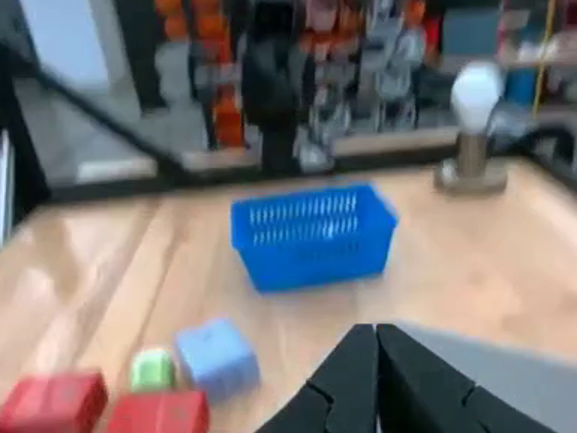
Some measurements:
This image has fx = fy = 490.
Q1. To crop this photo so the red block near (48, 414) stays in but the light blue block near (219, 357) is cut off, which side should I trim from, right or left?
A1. right

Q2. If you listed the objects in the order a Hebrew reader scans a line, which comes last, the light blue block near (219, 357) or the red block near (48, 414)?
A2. the red block

